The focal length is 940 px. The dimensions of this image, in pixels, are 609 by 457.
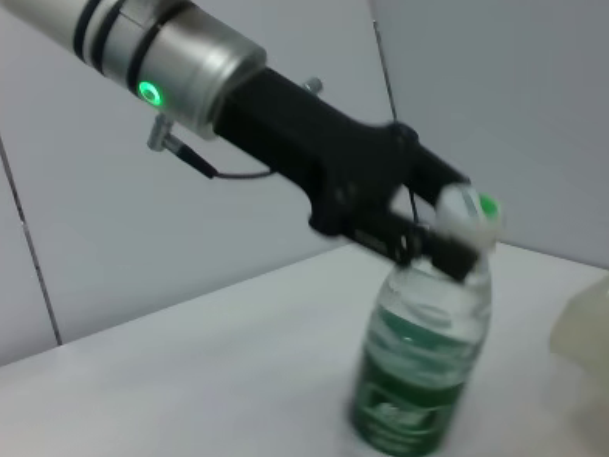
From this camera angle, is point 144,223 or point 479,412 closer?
point 479,412

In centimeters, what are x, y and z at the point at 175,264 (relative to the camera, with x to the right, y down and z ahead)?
(-13.1, 3.6, 95.7)

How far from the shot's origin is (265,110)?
1.502 ft

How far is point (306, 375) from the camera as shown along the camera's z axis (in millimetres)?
709

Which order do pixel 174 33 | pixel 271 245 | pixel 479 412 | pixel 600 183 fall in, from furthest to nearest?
pixel 271 245 > pixel 600 183 > pixel 479 412 > pixel 174 33

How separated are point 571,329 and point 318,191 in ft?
0.648

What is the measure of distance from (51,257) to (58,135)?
0.118 meters

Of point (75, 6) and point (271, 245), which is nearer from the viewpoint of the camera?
point (75, 6)

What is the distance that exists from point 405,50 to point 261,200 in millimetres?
216

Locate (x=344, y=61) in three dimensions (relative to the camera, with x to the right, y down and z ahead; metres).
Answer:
(0.043, -0.177, 0.984)

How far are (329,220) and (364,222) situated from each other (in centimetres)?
1.7

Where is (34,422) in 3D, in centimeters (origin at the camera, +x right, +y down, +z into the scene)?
(-20.8, 14.9, 74.0)

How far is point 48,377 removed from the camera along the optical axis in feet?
2.722

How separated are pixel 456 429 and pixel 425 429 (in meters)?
0.111

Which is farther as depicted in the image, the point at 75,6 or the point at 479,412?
the point at 479,412

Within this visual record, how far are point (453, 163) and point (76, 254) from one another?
383 mm

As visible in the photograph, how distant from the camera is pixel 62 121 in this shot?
89.0cm

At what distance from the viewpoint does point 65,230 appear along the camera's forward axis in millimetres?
911

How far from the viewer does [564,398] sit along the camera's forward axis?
1.937 feet

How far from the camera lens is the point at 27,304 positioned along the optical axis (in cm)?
90.9

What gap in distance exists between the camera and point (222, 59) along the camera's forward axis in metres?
0.455

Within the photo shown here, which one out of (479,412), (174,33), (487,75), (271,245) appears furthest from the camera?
(271,245)

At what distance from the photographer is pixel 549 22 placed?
74.9cm
